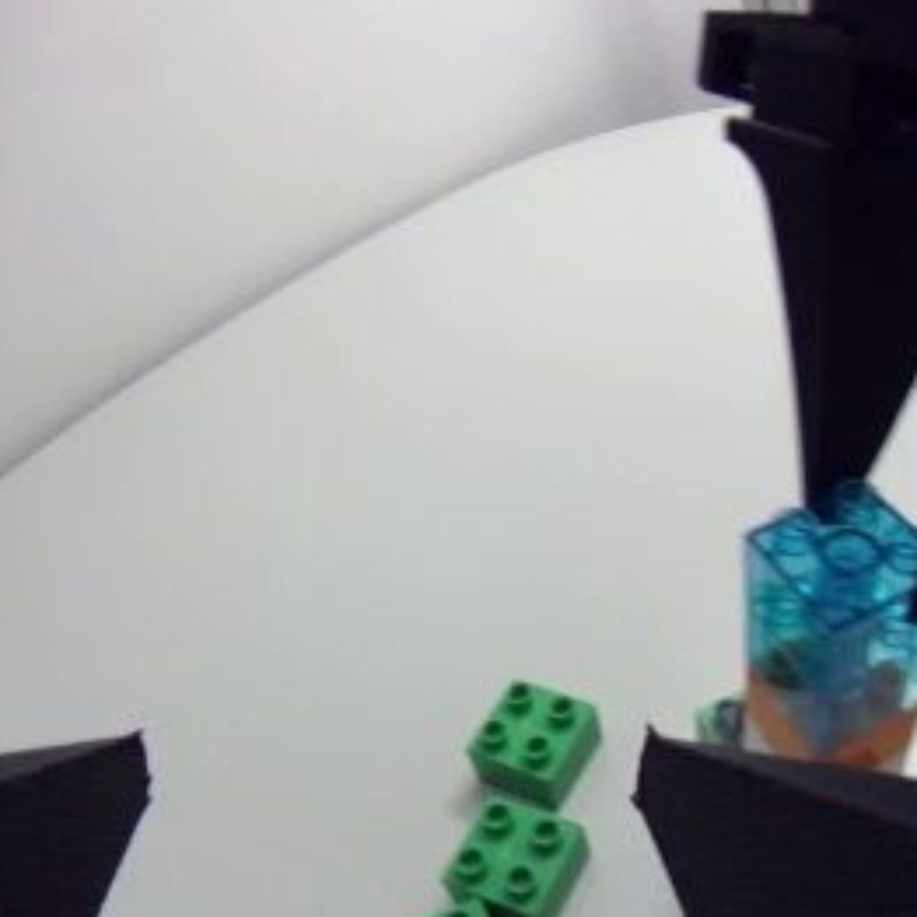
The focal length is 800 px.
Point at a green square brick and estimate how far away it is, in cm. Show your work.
Location: (537, 736)
Endpoints: (488, 716), (579, 769)
Size in pixels = √((579 - 488)² + (769 - 716)²) = 105 px
True size ≈ 3.3 cm
Distance = focal length × true size / size in pixels = 800 × 3.3 / 105 = 25.1 cm
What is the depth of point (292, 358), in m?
0.578
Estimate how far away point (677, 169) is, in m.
0.661
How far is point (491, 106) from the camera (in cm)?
81.7
